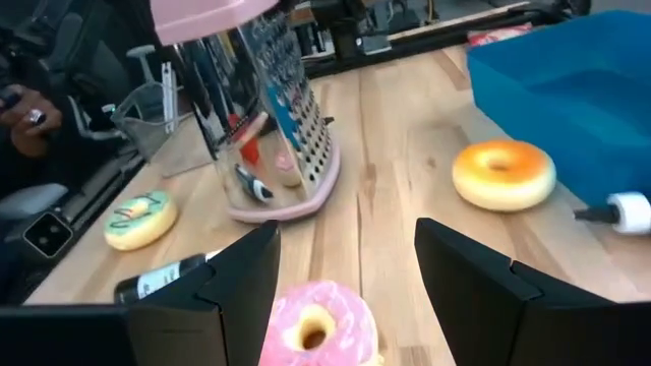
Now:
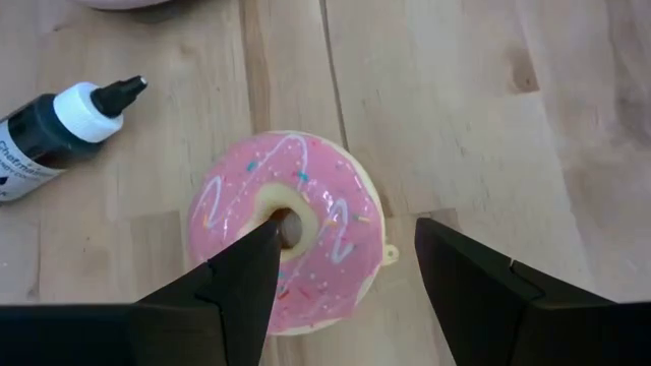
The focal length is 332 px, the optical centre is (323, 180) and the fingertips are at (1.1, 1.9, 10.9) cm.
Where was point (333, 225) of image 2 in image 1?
[344, 327]
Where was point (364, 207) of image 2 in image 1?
[364, 322]
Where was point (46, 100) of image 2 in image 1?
[202, 256]
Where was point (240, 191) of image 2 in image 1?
[294, 307]
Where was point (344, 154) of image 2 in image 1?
[358, 297]
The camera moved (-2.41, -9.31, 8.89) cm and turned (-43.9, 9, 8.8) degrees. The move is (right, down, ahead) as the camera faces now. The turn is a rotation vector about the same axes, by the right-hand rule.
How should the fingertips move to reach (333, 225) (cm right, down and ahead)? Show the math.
Match in image 1: (344, 327)
Lens distortion: small
With the camera's turn undone = (344, 327) rotated by (43.9, -9, -8.8) degrees = (291, 59)
Parallax in y = 59 − 225 = -166 px
Pixels from centre = 59 − 180 = -121 px
Depth = (focal length × move down − pixels from centre × move ahead) / parallax = (332 × (-9.31) − (-121) × 8.89) / (-166) = (-3090.92 − (-1075.69)) / (-166) = -2015.23 / (-166) = 12.1 cm
Right of the camera = (x − centre x) × depth / focal length = (333 − 323) × 12.1 / 332 = 0.4 cm
Down from the camera = (y − centre y) × depth / focal length = (225 − 180) × 12.1 / 332 = 1.6 cm
From the fingertips = (right, down, depth) − fingertips = (0.4, 1.6, 12.1) − (1.1, 1.9, 10.9) = (-0.7, -0.3, 1.2) cm
Between the fingers? maybe
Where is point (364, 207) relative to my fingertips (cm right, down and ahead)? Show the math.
Match in image 1: (364, 322)
Lens distortion: small
With the camera's turn undone = (364, 322) rotated by (43.9, -9, -8.8) degrees = (309, 51)
Parallax in y = 51 − 207 = -156 px
Pixels from centre = 51 − 180 = -129 px
Depth = (focal length × move down − pixels from centre × move ahead) / parallax = (332 × (-9.31) − (-129) × 8.89) / (-156) = (-3090.92 − (-1146.81)) / (-156) = -1944.11 / (-156) = 12.5 cm
Right of the camera = (x − centre x) × depth / focal length = (364 − 323) × 12.5 / 332 = 1.5 cm
Down from the camera = (y − centre y) × depth / focal length = (207 − 180) × 12.5 / 332 = 1.0 cm
From the fingertips = (right, down, depth) − fingertips = (1.5, 1.0, 12.5) − (1.1, 1.9, 10.9) = (0.4, -0.9, 1.6) cm
Between the fingers? no
